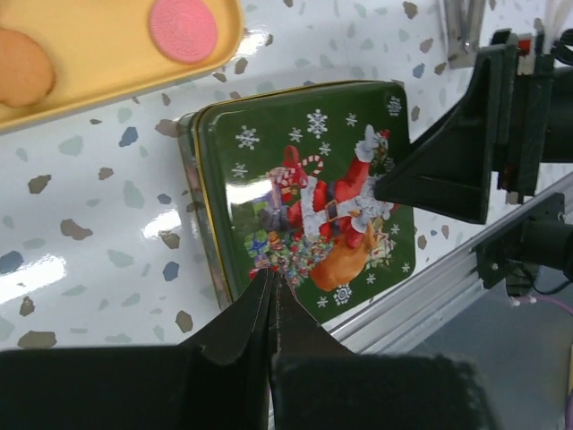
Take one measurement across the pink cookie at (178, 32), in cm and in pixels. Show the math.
Physical size ≈ 4.5 cm
Edges: (149, 32), (218, 32)
Size in pixels = 218 − 149 = 69 px
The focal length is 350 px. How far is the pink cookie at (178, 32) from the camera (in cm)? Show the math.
Depth = focal length × physical size / size in pixels = 350 × 4.5 / 69 = 22.8 cm
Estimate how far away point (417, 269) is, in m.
0.412
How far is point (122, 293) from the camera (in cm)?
25.5
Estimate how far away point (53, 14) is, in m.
0.204
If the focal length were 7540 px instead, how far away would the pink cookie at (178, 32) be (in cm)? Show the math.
Depth = focal length × physical size / size in pixels = 7540 × 4.5 / 69 = 491.7 cm
